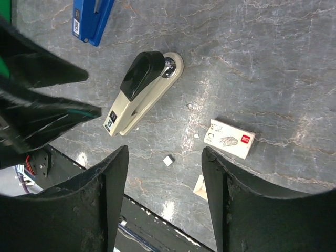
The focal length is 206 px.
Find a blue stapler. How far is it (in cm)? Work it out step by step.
Pixel: (91, 17)
Endpoints: (72, 22), (106, 23)
Size in the image = sqrt((106 - 72)**2 + (23 - 22)**2) = 34 px
Actual size ~ 4.9 cm
Distance = focal length * actual size / size in the image = 206 * 4.9 / 34 = 29.7 cm
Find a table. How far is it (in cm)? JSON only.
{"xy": [152, 176], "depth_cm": 32.7}
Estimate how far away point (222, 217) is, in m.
0.098
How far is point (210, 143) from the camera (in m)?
0.255
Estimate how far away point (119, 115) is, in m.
0.283
